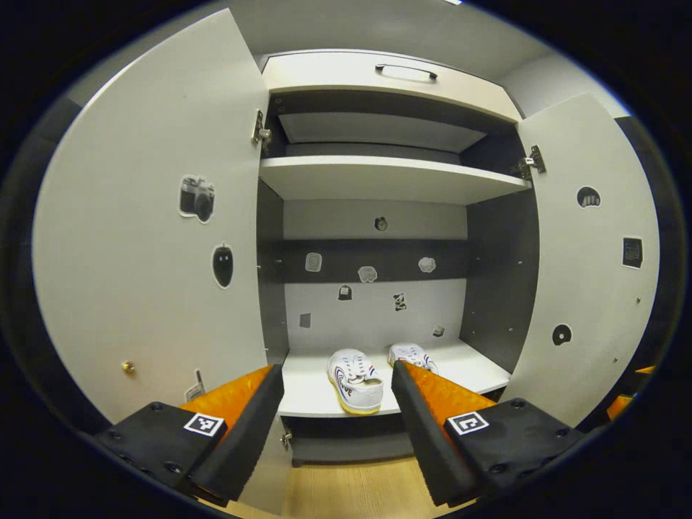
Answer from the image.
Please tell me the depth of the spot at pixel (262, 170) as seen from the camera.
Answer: 33.2 centimeters from the camera.
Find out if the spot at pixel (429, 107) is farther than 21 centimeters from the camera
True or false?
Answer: true
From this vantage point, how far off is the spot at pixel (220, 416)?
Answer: Close to 7.0 centimeters.
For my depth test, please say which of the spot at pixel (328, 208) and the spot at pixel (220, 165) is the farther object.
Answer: The spot at pixel (328, 208) sits farther back.
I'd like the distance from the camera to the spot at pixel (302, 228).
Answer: It's roughly 57.7 centimeters from the lens.
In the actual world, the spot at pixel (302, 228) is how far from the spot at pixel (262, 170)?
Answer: They're about 25.7 centimeters apart.
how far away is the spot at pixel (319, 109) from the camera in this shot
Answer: Depth: 37.7 centimeters.
